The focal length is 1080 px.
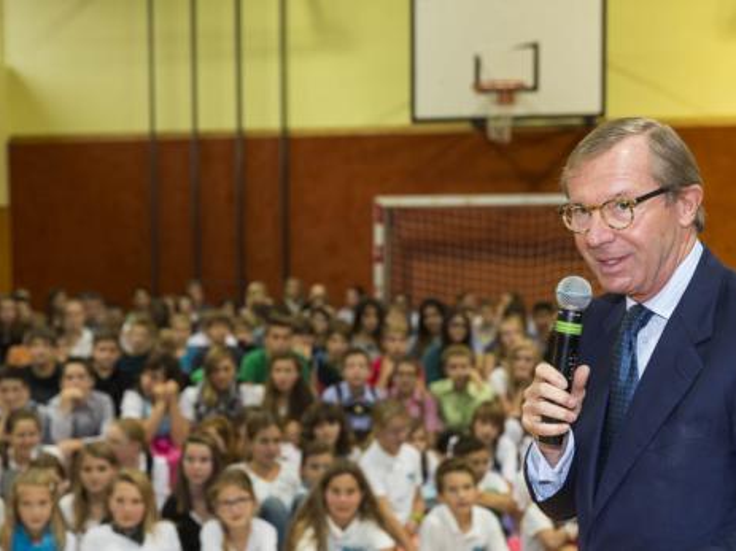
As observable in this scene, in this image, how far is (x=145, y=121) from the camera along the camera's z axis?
12.9 metres

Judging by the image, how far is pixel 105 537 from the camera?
15.9 ft

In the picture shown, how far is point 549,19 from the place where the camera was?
10.5 metres

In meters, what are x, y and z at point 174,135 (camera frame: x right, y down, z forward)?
(-2.30, -1.66, 12.83)

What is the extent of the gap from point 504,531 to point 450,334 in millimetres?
2728

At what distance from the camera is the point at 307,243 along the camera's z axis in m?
12.5

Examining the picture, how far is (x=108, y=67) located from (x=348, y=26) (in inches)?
117

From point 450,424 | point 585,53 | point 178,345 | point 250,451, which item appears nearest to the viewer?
point 250,451

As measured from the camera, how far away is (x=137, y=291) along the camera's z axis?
40.2 ft

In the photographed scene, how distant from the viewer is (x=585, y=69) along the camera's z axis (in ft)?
34.3

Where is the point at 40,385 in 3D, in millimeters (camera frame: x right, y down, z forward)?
(-2133, 714, 7045)

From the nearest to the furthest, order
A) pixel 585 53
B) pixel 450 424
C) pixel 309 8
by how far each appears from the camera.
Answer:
pixel 450 424
pixel 585 53
pixel 309 8

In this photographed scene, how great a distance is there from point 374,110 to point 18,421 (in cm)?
726

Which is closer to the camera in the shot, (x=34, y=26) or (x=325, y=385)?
(x=325, y=385)

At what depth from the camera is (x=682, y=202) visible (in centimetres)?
165

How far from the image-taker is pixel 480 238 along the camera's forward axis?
39.3 ft

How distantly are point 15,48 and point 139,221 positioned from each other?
2.63m

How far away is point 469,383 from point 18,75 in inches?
328

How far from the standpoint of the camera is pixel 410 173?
12222 millimetres

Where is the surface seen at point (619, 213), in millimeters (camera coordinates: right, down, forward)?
(373, -92, 1610)

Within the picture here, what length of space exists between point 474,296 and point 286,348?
4285 millimetres

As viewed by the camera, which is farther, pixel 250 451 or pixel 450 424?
pixel 450 424

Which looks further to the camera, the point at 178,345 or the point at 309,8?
the point at 309,8
